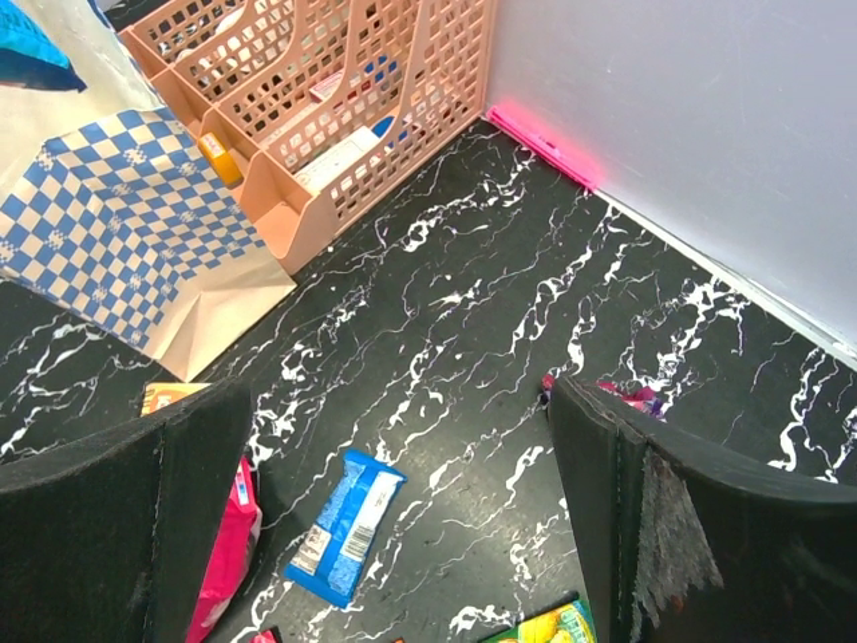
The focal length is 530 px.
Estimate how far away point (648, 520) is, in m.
0.090
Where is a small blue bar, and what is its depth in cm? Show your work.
Pixel: (347, 523)
Endpoints: (313, 592), (381, 463)
Apparent size = sqrt((381 - 313)**2 + (592 - 463)**2) = 146 px
Actual size ~ 12.7 cm
Distance = focal length * actual size / apparent size = 530 * 12.7 / 146 = 46.1 cm
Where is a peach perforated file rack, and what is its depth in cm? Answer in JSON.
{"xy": [334, 122], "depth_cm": 58.9}
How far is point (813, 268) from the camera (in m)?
0.518
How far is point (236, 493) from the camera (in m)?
0.460
